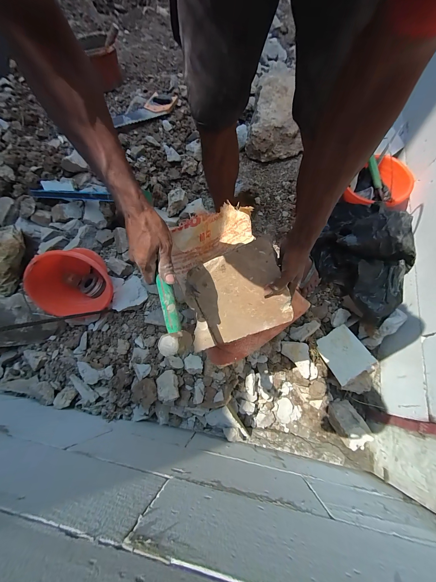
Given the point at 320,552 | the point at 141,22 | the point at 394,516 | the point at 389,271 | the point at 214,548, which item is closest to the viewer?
the point at 214,548

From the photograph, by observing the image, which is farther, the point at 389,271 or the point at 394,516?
the point at 389,271

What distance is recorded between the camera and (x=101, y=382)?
2.544ft

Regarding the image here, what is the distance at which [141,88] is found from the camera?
118.5cm

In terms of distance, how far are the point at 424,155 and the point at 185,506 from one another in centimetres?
129.0

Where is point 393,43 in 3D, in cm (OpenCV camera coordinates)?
(19.1, -26.9, 24.7)

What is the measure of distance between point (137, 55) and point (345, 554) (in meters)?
2.153

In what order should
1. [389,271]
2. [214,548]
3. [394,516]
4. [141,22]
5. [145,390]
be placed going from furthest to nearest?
[141,22] → [389,271] → [145,390] → [394,516] → [214,548]

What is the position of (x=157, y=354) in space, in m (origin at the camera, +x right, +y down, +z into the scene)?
(-0.219, 0.228, 0.816)

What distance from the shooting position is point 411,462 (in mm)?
590

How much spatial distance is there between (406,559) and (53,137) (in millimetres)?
1709

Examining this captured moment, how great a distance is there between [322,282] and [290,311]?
456 mm

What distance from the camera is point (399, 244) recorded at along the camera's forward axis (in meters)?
0.726

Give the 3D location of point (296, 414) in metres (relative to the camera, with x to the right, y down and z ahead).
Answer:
(0.298, 0.470, 0.866)

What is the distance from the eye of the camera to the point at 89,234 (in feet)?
3.141

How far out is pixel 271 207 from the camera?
3.415ft

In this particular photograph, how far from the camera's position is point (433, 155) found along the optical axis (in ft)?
2.657

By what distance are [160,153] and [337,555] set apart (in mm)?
1332

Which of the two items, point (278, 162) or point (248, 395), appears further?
point (278, 162)

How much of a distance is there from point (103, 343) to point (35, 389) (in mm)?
256

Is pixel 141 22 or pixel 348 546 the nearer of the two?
pixel 348 546

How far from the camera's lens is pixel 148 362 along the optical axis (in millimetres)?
810

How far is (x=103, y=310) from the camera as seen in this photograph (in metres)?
0.829
